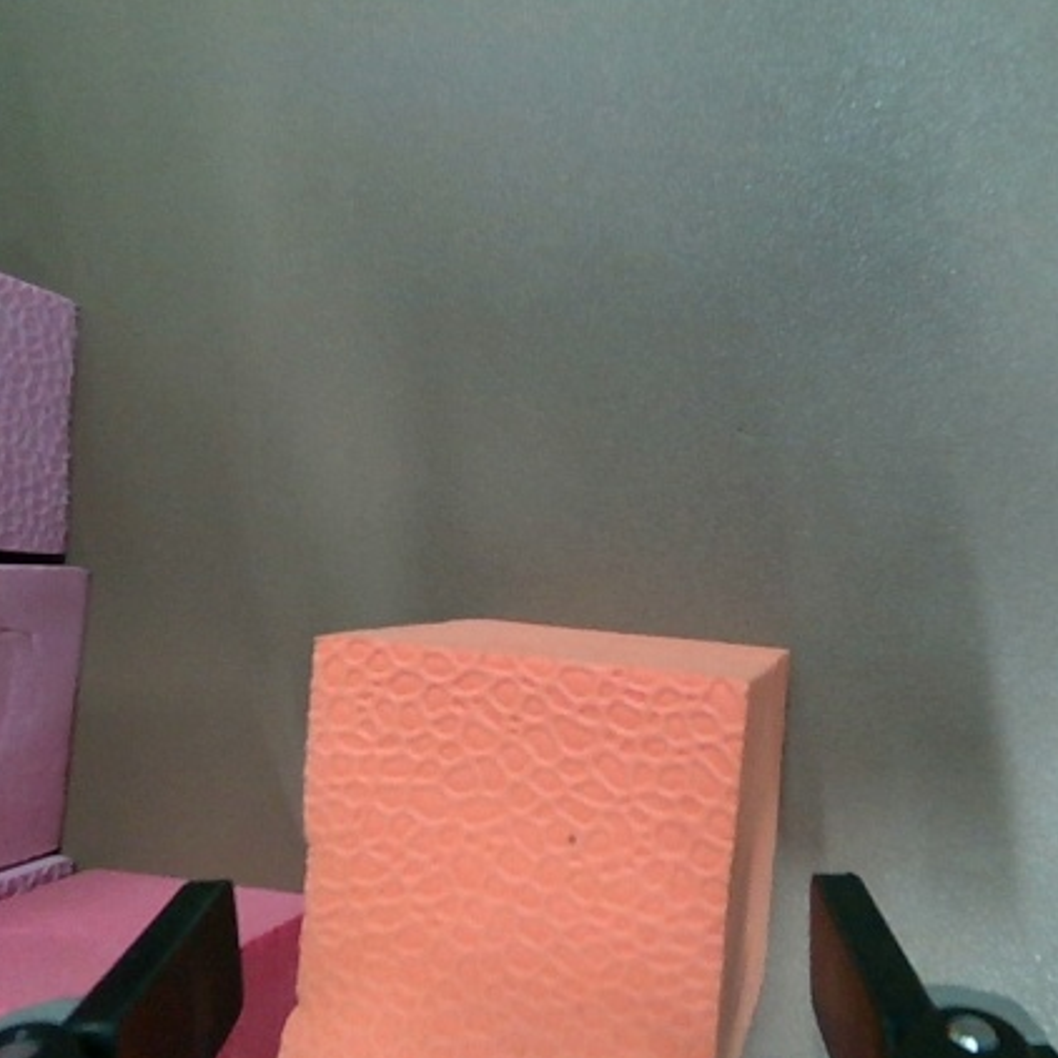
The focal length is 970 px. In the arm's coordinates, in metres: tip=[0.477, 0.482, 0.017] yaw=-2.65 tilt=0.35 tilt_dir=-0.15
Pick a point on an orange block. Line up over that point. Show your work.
Orange block: at (535, 886)
Going straight down, the gripper lands at: (526, 891)
Error right in the image ≈ 0.017 m
Error up in the image ≈ 0.013 m
Image right, in the arm's axes = (cos(yaw), sin(yaw)) = (cos(-2.65), sin(-2.65)) = (-0.882, -0.472)
Image up, in the arm's axes = (-sin(yaw), cos(yaw)) = (0.472, -0.882)
Move = error right * image right + error up * image up = 0.017 * (-0.882, -0.472) + 0.013 * (0.472, -0.882) = (-0.009, -0.019) m
Target = tip + move = (0.477, 0.482) + (-0.009, -0.019) = (0.468, 0.463) m
Length of the move = sqrt((-0.009)^2 + (-0.019)^2) = 0.021 m
Lined up before the move (within 0.02 m)? 0.021 >= 0.02, so no
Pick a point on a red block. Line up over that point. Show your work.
Red block: at (56, 963)
Going straight down, the gripper lands at: (526, 891)
Error right in the image ≈ -0.075 m
Error up in the image ≈ -0.010 m
Image right, in the arm's axes = (cos(yaw), sin(yaw)) = (cos(-2.65), sin(-2.65)) = (-0.882, -0.472)
Image up, in the arm's axes = (-sin(yaw), cos(yaw)) = (0.472, -0.882)
Move = error right * image right + error up * image up = -0.075 * (-0.882, -0.472) + (-0.010) * (0.472, -0.882) = (0.061, 0.044) m
Target = tip + move = (0.477, 0.482) + (0.061, 0.044) = (0.538, 0.526) m
Length of the move = sqrt(0.061^2 + 0.044^2) = 0.075 m
Lined up before the move (within 0.02 m)? 0.075 >= 0.02, so no
